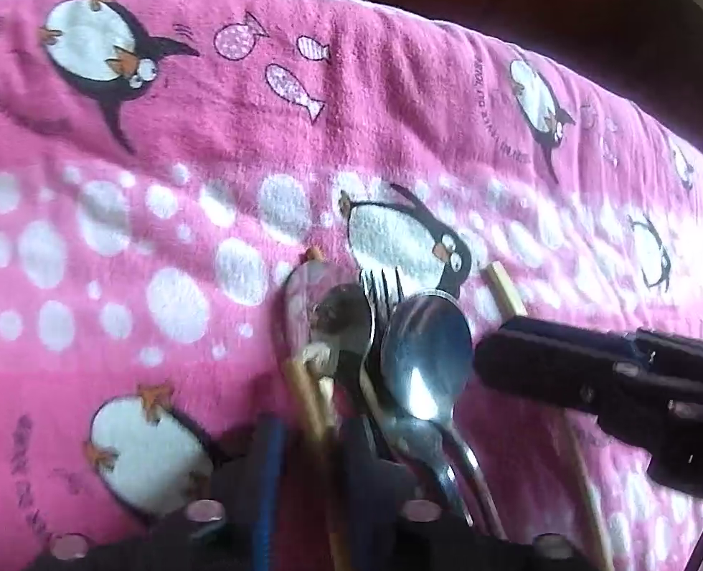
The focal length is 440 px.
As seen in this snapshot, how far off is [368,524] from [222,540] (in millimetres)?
29

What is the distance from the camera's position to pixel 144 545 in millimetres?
63

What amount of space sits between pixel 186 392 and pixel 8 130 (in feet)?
0.348

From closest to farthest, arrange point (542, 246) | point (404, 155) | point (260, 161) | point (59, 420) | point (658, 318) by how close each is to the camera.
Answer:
1. point (59, 420)
2. point (260, 161)
3. point (404, 155)
4. point (542, 246)
5. point (658, 318)

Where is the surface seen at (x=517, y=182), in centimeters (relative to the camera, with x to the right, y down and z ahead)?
(7.9, -4.9, 19.6)

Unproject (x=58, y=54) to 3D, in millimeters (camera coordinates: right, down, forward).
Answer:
(-93, -79, 107)

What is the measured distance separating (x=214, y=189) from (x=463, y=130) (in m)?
0.106

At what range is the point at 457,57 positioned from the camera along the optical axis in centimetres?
17.1

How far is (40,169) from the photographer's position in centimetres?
11.5

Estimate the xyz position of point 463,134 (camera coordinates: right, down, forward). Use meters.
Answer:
(0.048, -0.065, 0.179)

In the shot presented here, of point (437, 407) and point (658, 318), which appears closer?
point (437, 407)

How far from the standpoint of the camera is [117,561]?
6.1cm

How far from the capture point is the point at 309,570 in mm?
105

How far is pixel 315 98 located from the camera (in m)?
0.151

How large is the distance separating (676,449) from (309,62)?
16.5 centimetres

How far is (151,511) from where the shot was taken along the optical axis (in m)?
0.097

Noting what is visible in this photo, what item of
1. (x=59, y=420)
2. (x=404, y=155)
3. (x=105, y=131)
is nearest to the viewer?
(x=59, y=420)

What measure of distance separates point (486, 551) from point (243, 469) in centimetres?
5.6

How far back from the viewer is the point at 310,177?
154 mm

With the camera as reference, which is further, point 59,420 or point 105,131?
point 105,131

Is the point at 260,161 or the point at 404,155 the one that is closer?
the point at 260,161

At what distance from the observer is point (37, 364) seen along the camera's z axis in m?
0.102
